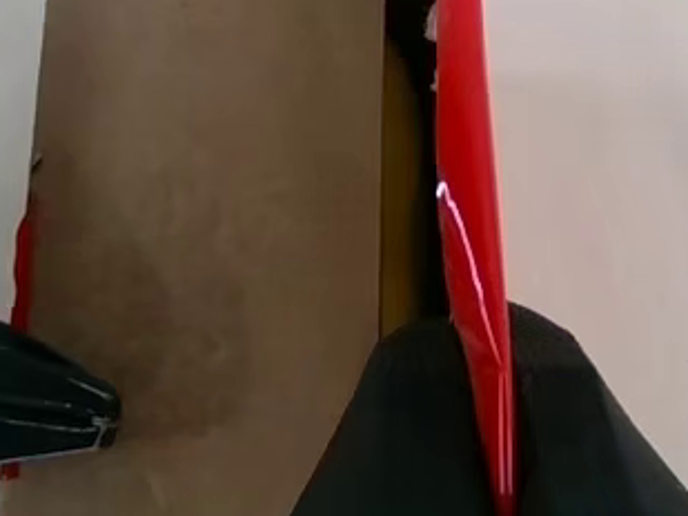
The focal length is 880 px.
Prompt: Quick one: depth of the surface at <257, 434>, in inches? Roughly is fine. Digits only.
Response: 4

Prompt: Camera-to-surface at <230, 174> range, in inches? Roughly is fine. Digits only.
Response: 5

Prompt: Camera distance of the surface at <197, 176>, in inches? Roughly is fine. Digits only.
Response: 5

